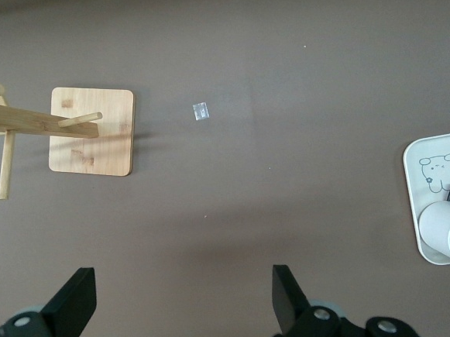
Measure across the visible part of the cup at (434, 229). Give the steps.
Actual size ~ 7.7 cm
Endpoints: (434, 203), (434, 249)
Size in the image = 249 - 203 = 46 px
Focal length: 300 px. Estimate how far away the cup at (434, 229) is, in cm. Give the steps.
Depth = focal length * actual size / size in the image = 300 * 7.7 / 46 = 50.2 cm
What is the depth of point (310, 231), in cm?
53.7
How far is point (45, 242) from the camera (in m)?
0.591
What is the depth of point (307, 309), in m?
0.111
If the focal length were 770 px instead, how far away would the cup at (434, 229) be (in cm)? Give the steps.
Depth = focal length * actual size / size in the image = 770 * 7.7 / 46 = 128.9 cm
